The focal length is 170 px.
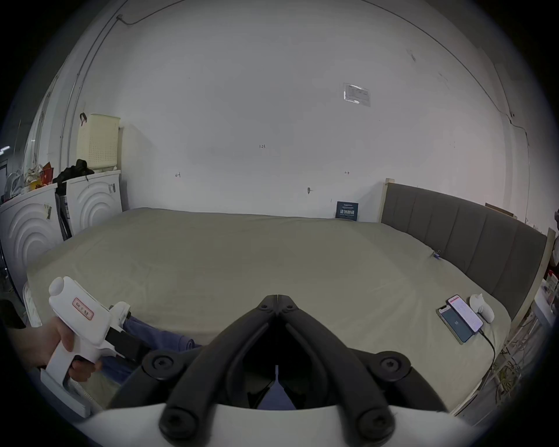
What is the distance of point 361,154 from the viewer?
1038mm

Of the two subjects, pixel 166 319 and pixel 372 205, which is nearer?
pixel 166 319

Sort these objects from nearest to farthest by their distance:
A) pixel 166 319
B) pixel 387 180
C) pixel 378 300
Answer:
1. pixel 166 319
2. pixel 378 300
3. pixel 387 180

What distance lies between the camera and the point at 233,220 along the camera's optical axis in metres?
0.953

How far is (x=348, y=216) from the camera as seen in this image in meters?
1.177

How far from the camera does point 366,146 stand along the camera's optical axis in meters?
1.018

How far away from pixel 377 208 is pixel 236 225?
1.053 m

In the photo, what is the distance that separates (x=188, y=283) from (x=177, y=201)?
985 millimetres

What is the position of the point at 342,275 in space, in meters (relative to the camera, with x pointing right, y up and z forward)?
(0.189, -0.155, 0.463)

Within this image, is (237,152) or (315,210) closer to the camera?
(237,152)

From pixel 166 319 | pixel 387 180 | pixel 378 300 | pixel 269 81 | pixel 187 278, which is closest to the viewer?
pixel 166 319

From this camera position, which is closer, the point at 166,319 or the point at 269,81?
the point at 166,319

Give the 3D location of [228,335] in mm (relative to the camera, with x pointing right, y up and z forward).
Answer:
(-23, -51, 63)

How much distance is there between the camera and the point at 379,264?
0.515 m

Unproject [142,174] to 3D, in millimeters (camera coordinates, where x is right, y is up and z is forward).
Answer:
(-1152, 416, 1037)

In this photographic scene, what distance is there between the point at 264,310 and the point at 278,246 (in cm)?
55.2

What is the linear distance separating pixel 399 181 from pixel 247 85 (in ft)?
4.490

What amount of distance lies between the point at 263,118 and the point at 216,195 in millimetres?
627

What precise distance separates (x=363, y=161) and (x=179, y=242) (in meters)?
1.235

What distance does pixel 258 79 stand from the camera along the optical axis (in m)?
0.864

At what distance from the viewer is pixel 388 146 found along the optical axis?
101.1 cm

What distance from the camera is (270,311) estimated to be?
85 millimetres

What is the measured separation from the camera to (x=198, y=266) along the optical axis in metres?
0.453
